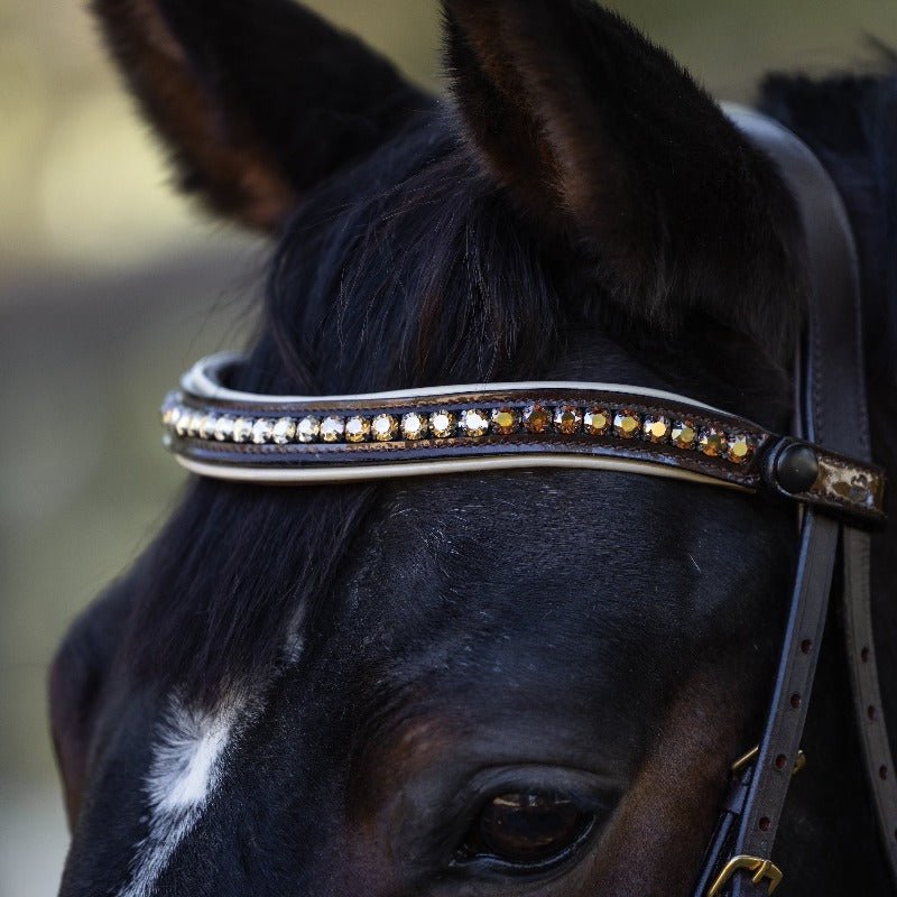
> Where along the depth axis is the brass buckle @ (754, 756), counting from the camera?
About 0.566 m
